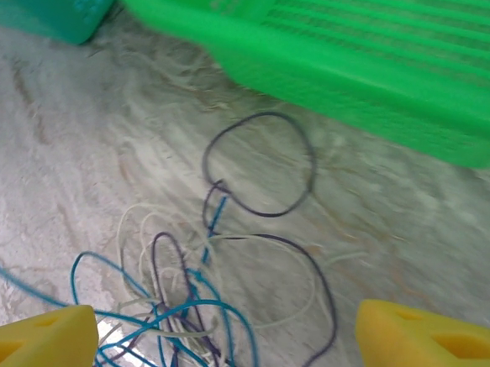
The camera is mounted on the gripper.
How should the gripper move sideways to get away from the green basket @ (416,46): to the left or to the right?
left
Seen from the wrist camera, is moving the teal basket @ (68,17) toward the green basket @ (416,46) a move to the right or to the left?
right
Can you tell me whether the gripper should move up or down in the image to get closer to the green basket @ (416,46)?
up
